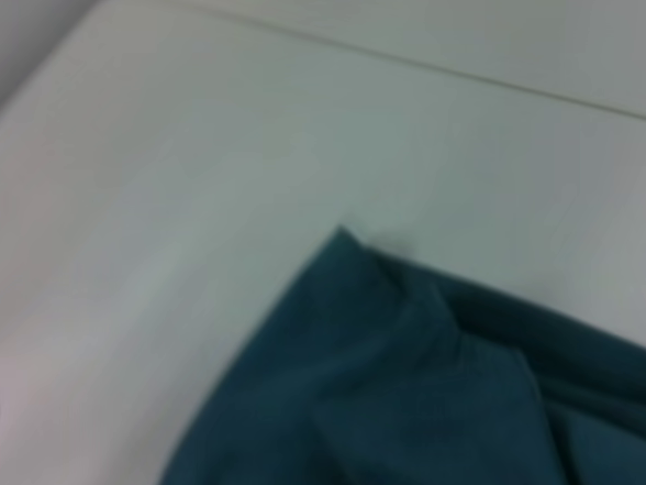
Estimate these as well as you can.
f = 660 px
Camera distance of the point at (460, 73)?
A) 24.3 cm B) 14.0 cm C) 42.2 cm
C)
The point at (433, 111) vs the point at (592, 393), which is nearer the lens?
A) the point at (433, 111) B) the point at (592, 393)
B)
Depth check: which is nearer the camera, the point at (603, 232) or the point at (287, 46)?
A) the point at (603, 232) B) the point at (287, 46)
A)
